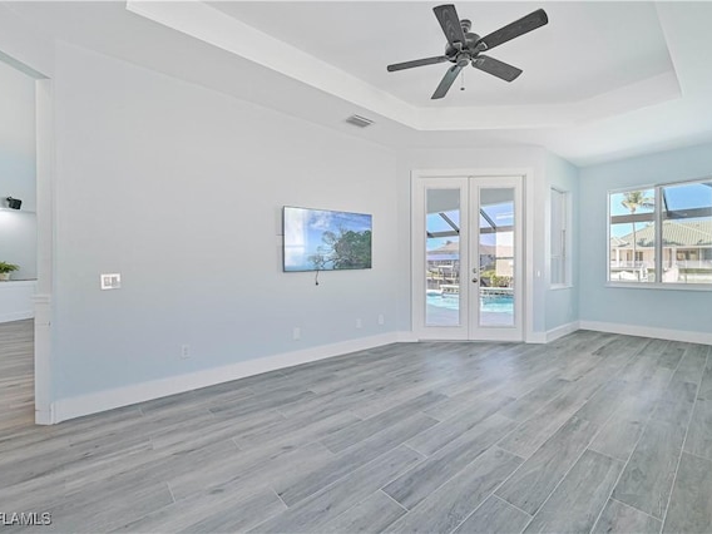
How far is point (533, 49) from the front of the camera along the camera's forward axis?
3.22 m

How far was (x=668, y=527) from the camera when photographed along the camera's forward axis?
1.58 meters

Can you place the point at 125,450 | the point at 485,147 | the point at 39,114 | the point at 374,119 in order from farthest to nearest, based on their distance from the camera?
1. the point at 485,147
2. the point at 374,119
3. the point at 39,114
4. the point at 125,450

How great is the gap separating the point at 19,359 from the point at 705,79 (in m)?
8.15

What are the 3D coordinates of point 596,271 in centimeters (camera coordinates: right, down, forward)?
(430, 8, 600)

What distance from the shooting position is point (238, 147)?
3741mm

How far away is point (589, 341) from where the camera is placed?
5193 mm

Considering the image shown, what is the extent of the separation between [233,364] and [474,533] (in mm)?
2825

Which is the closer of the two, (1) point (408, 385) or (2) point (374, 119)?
(1) point (408, 385)

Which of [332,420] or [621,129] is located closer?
[332,420]

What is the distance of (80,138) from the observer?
2891 mm

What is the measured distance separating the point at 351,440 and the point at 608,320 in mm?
5651

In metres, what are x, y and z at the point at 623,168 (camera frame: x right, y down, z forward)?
(4.53, -1.66, 5.67)

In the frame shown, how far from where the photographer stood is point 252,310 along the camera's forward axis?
3851mm

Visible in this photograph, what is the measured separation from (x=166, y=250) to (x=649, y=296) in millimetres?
6952

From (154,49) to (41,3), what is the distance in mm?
676

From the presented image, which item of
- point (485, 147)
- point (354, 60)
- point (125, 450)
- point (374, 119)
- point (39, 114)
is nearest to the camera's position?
point (125, 450)

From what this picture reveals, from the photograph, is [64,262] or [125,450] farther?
[64,262]

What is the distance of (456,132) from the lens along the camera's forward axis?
4.53m

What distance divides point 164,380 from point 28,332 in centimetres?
452

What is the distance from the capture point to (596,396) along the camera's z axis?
3.10 meters

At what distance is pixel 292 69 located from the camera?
10.7 feet

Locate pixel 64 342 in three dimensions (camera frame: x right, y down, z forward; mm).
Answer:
(-2330, 607, 2823)
